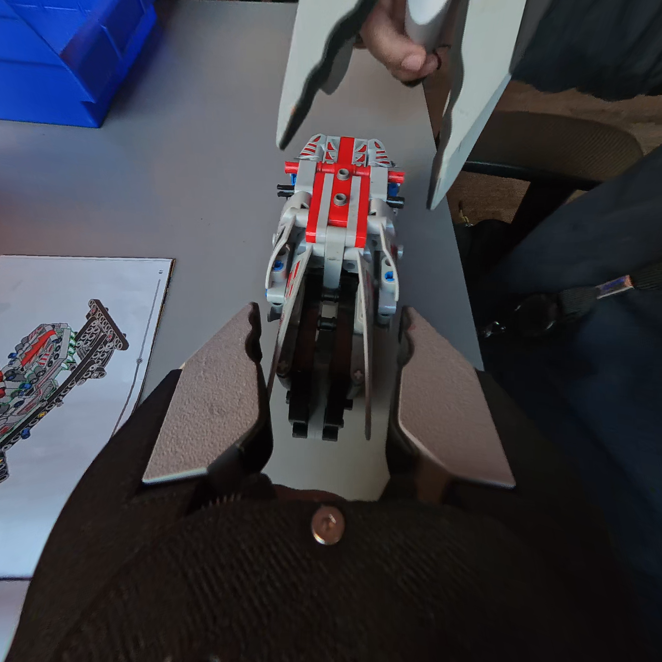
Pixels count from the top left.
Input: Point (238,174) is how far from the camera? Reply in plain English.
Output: Close to 9.6 inches.
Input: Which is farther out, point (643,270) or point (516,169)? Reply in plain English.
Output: I'd go with point (516,169).
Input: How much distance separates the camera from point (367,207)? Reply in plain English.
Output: 4.6 inches from the camera.
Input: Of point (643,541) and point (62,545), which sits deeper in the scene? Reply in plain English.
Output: Point (643,541) is the more distant one.
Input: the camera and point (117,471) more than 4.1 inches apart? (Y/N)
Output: N
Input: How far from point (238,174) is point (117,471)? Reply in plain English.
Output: I'd say 9.8 inches.
